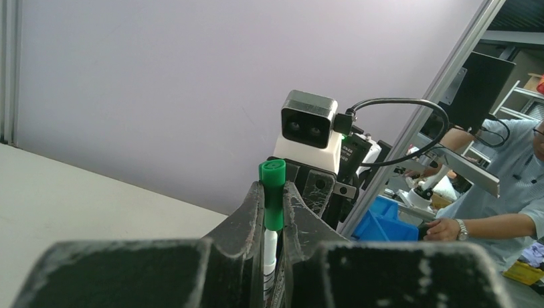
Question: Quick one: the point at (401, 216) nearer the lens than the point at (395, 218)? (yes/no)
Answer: no

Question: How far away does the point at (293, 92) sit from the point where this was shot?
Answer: 0.239 m

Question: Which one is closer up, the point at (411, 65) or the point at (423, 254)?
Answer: the point at (423, 254)

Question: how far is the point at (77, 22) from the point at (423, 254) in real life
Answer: 0.877 m

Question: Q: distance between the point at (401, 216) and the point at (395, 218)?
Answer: 0.279 m

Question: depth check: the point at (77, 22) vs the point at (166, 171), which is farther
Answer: the point at (166, 171)

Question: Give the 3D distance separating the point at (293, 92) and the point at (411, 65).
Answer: 0.624 m

